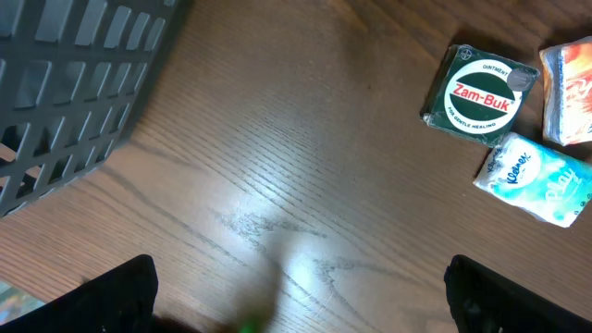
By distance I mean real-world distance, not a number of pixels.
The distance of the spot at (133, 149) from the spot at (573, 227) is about 0.425 m.
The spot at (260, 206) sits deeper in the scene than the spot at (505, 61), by 0.083 m.
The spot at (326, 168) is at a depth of 0.285 m.
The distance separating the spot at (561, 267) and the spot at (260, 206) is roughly 0.290 m.
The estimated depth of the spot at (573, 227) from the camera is 0.268 m.
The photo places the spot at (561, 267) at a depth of 0.278 m.
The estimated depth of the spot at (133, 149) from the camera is 0.308 m.
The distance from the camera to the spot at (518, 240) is 0.277 m.
